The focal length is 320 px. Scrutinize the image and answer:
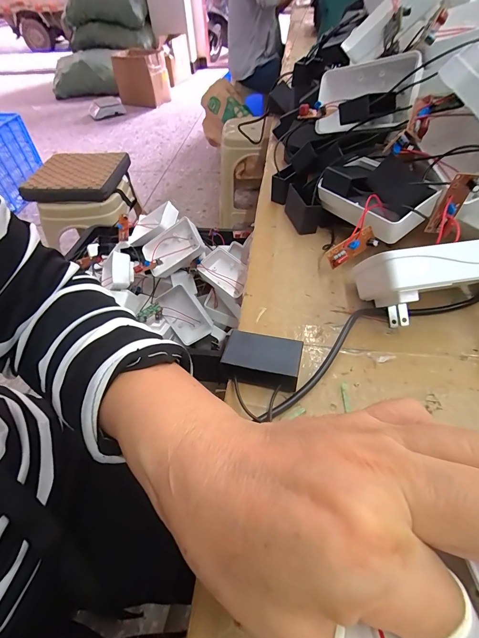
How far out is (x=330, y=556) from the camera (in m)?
0.082

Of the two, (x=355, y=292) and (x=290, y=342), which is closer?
(x=290, y=342)

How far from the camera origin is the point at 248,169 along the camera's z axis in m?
1.908

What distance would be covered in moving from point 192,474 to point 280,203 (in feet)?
0.990

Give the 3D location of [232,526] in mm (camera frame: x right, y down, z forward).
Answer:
(-2, 65, 99)

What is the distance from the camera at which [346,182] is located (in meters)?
0.273

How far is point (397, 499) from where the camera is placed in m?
0.090

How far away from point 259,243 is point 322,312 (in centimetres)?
10.5

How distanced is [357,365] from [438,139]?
0.210 m

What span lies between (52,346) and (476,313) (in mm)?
298

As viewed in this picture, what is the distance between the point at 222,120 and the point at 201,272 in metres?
1.856

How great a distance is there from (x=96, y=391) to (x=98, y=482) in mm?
209

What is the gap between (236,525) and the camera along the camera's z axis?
9.8cm

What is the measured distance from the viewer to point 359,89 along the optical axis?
31.4 cm

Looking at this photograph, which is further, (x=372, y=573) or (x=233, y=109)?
(x=233, y=109)

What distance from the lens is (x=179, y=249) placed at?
0.500 metres

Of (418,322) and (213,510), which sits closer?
(213,510)

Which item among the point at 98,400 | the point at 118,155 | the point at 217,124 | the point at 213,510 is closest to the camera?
the point at 213,510

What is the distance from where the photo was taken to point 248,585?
9.5cm

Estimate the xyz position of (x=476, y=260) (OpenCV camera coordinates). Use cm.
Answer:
(15.2, -3.7, 20.4)

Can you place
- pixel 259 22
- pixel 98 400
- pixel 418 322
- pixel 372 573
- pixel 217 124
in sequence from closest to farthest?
pixel 372 573 → pixel 98 400 → pixel 418 322 → pixel 259 22 → pixel 217 124

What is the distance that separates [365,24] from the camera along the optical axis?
0.341 meters

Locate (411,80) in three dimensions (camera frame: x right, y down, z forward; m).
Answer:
(0.146, -0.203, 0.271)
